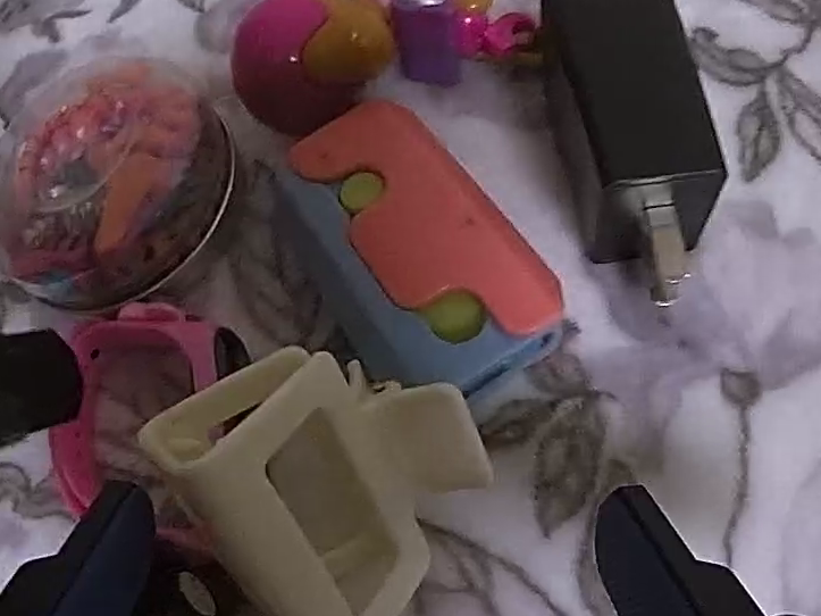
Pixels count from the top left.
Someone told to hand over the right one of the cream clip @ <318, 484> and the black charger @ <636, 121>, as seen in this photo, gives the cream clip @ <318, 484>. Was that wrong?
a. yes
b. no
a
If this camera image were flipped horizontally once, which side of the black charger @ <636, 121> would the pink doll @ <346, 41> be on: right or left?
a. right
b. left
a
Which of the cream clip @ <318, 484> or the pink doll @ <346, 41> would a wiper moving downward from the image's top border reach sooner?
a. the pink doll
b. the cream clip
a
